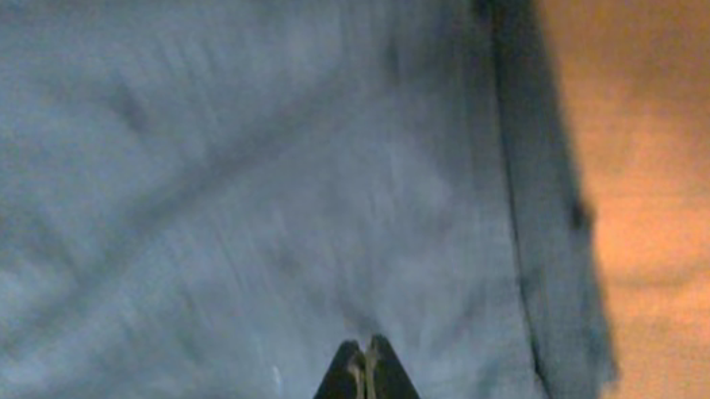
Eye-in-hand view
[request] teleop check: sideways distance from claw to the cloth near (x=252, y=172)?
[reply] left 5.0 cm
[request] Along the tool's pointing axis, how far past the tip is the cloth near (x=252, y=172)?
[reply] 11.6 cm
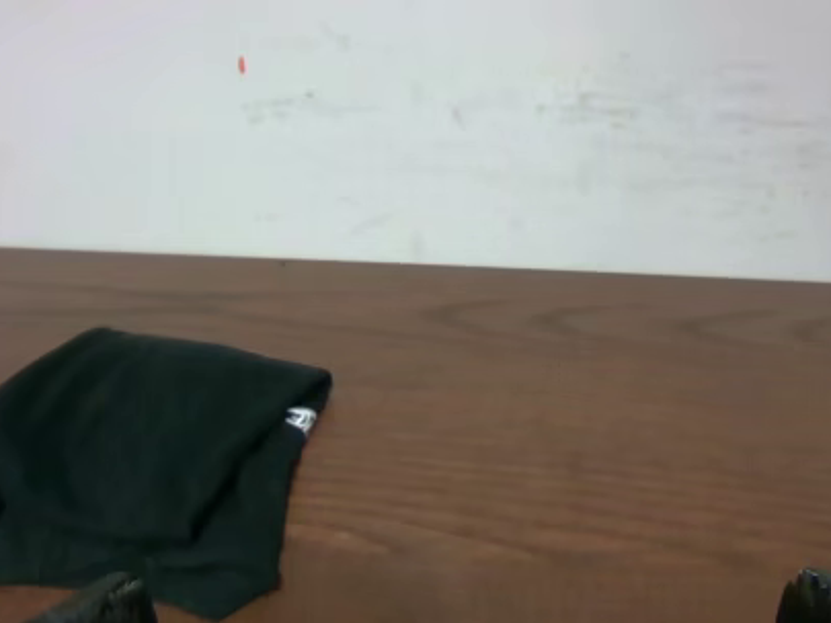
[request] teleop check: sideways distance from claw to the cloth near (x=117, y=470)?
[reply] left 17.3 cm
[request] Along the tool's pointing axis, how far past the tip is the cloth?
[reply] 19.8 cm
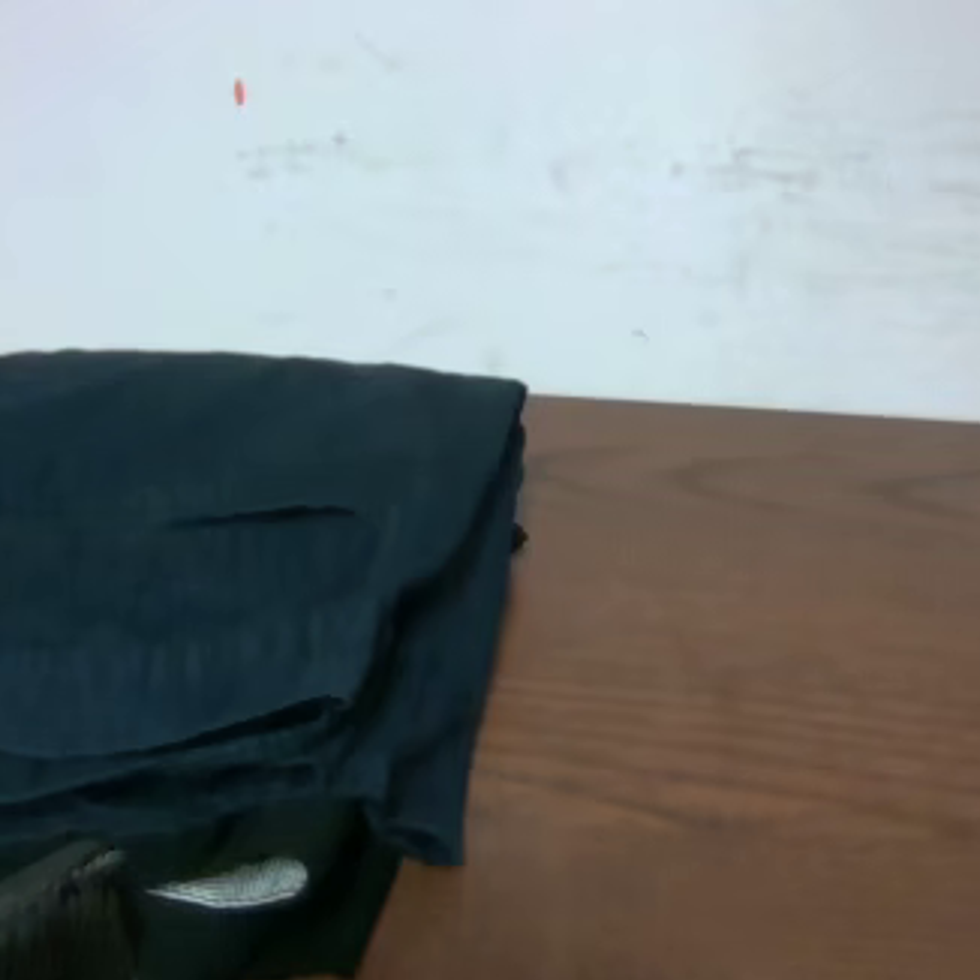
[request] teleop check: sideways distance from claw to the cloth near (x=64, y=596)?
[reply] left 16.5 cm
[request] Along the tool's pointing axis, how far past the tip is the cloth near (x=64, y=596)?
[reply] 19.0 cm
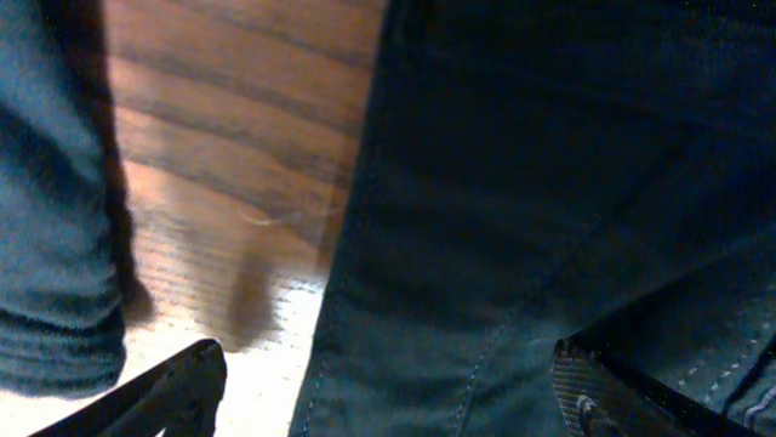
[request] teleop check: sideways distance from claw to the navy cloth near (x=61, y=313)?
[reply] left 6.6 cm
